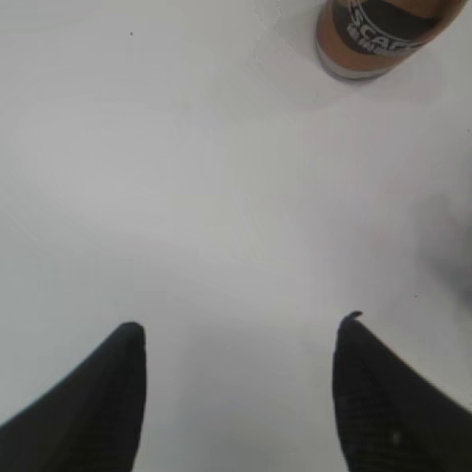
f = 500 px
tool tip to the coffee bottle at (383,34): 0.20 meters
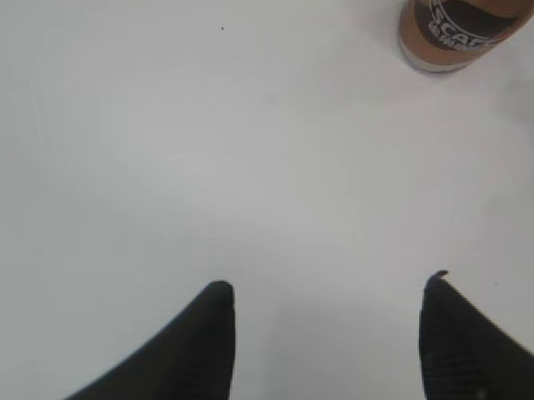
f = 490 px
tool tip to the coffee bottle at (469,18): 0.19 meters
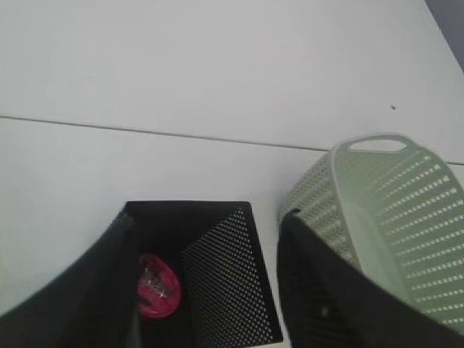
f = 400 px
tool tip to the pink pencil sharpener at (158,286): 0.16 meters
